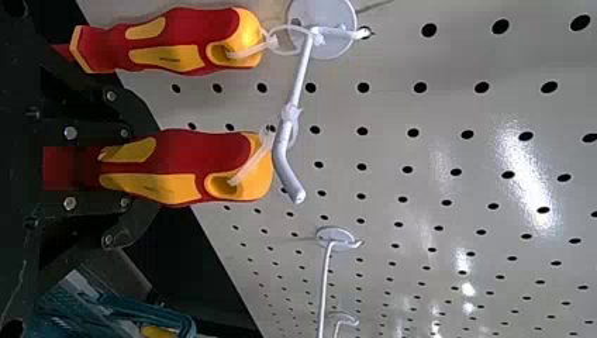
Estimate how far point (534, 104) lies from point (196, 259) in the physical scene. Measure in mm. 476 mm
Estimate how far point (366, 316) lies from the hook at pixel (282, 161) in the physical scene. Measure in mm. 343 mm
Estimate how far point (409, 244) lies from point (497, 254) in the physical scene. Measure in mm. 66 mm
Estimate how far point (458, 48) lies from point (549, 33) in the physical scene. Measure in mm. 35 mm
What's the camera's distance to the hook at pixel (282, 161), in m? 0.09 m
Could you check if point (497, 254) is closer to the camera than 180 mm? no
